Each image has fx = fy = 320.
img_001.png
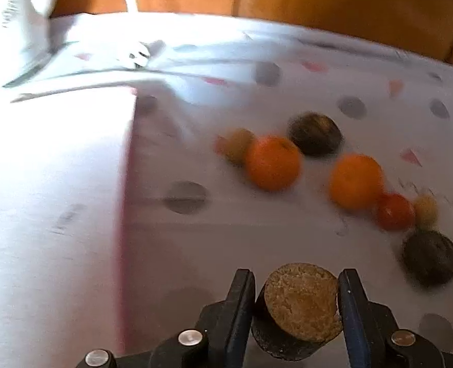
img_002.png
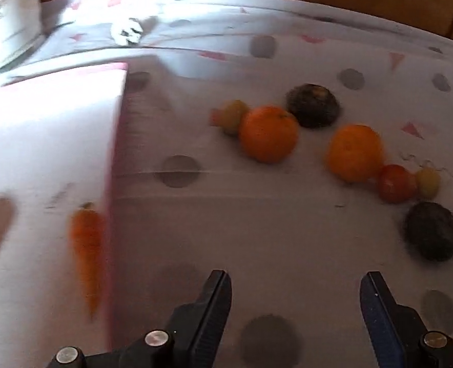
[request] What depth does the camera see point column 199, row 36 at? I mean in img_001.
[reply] 41.1 centimeters, roughly.
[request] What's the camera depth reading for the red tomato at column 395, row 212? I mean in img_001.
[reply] It's 19.6 centimeters away.
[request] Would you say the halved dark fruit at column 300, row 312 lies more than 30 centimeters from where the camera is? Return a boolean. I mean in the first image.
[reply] false
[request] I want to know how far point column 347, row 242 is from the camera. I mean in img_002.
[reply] I'd estimate 17.6 centimeters.
